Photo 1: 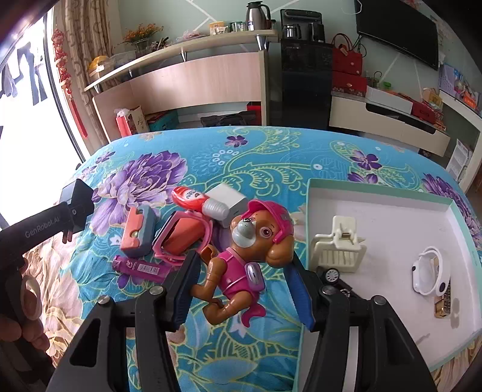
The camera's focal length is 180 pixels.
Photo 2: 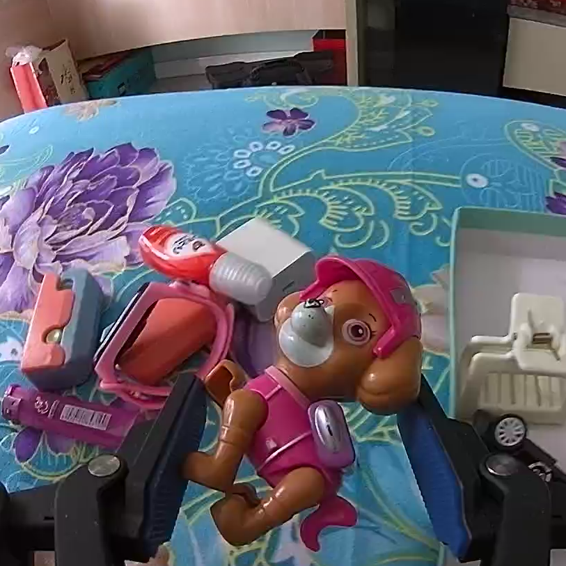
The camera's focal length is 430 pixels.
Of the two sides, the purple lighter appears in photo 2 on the left.
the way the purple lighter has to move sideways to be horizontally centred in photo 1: right.
